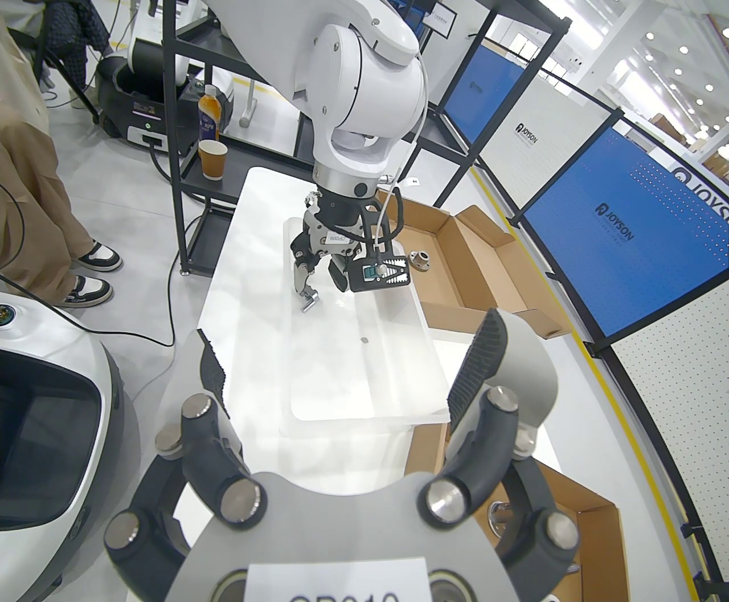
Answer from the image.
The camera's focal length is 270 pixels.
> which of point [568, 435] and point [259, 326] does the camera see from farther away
point [568, 435]
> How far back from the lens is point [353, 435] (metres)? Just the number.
0.328
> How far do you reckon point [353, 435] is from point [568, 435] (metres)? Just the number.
1.311
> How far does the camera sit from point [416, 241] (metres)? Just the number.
0.654
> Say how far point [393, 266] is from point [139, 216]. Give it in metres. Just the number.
1.469
